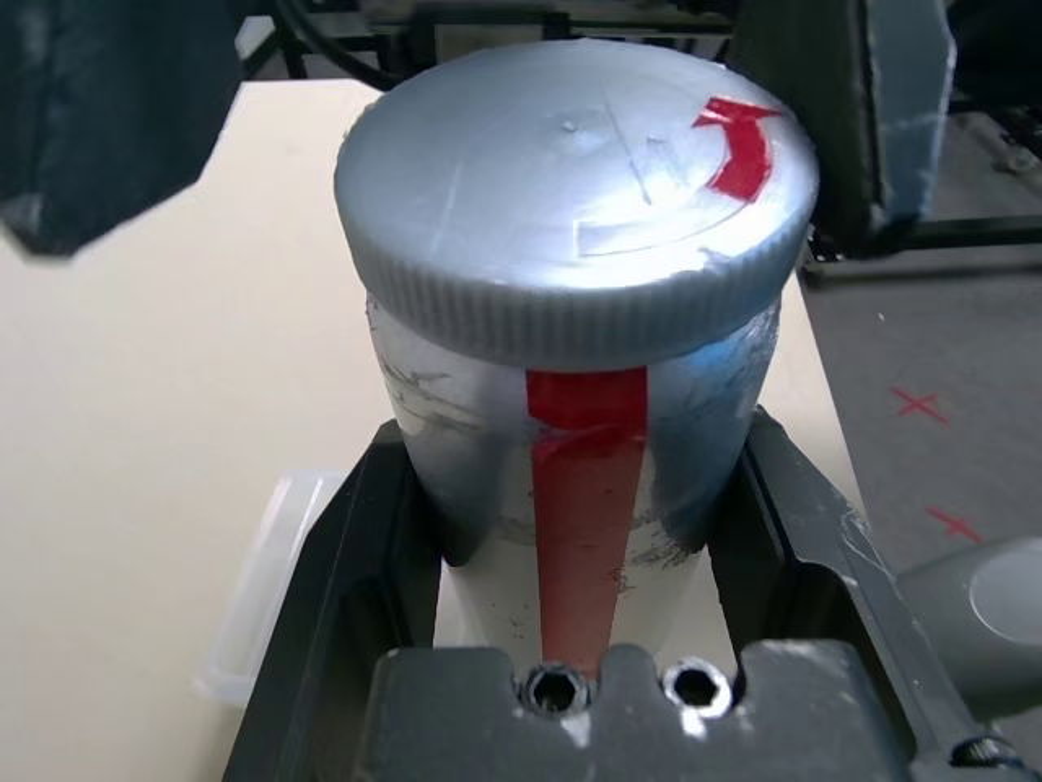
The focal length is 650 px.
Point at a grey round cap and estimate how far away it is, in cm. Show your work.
Location: (559, 204)
Edge pixels: (339, 206), (811, 206)
Size in the image = 811 − 339 = 472 px
True size ≈ 4.7 cm
Distance = focal length × true size ÷ size in the image = 650 × 4.7 ÷ 472 = 6.5 cm
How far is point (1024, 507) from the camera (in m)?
1.050
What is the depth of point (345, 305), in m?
0.407
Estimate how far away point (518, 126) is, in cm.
7.2
